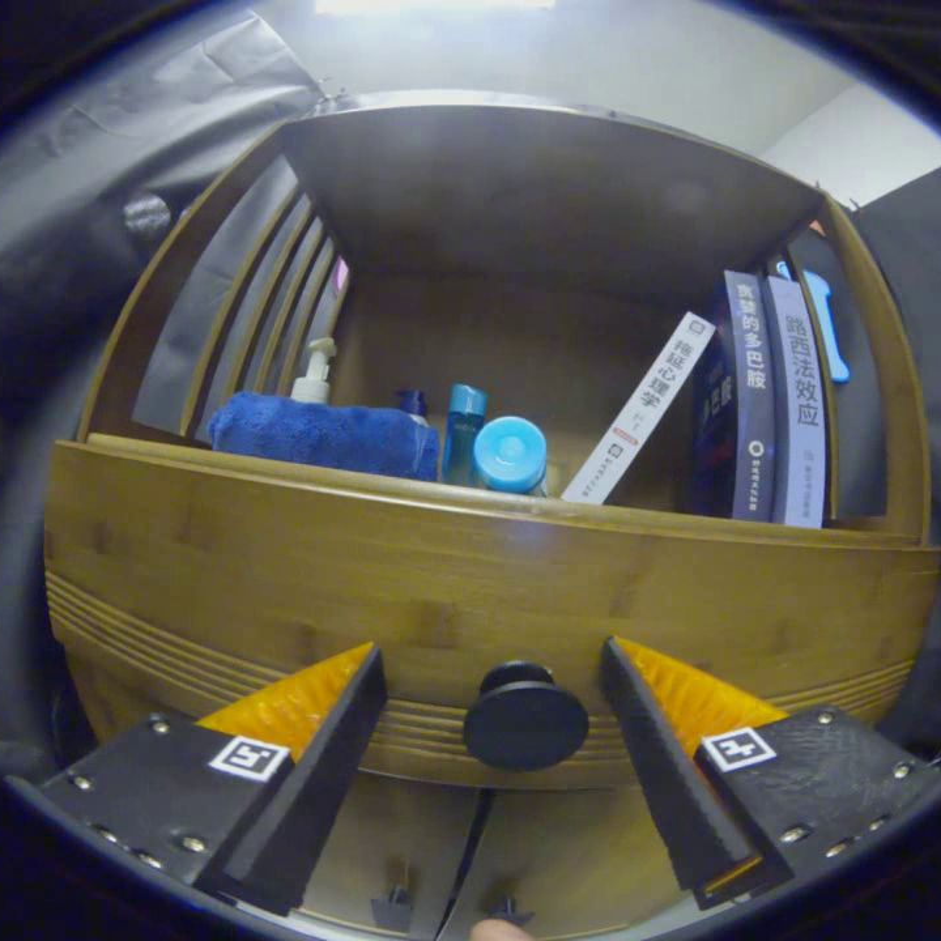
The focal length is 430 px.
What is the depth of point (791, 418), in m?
0.27
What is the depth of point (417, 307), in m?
0.55
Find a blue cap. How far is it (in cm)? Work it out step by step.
Location: (510, 448)
Edges: (473, 454), (546, 454)
Span in pixels = 546 - 473 = 73 px
Physical span ≈ 3.0 cm
Distance from the camera = focal length * physical span / span in pixels = 430 * 3.0 / 73 = 17.7 cm
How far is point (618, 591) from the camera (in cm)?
15.2
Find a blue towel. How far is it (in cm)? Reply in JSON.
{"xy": [265, 426], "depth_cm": 25.0}
